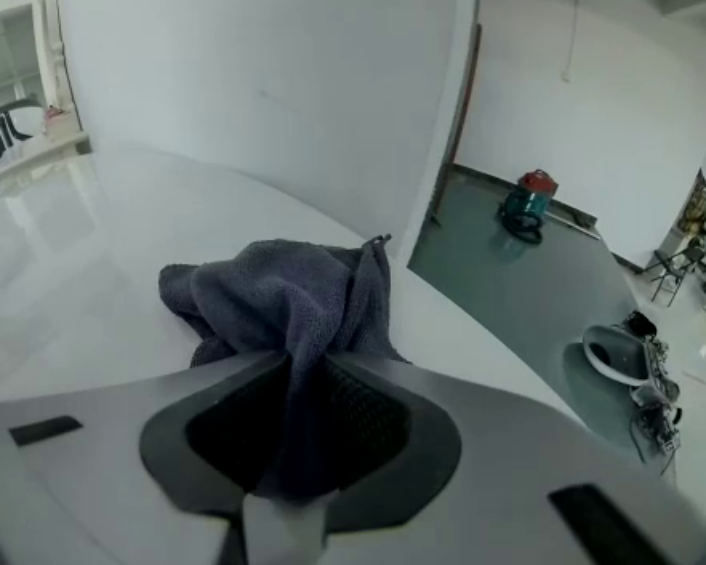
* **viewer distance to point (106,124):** 37.7 centimeters
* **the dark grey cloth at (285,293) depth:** 11.3 centimeters
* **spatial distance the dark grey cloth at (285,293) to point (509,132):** 305.3 centimeters
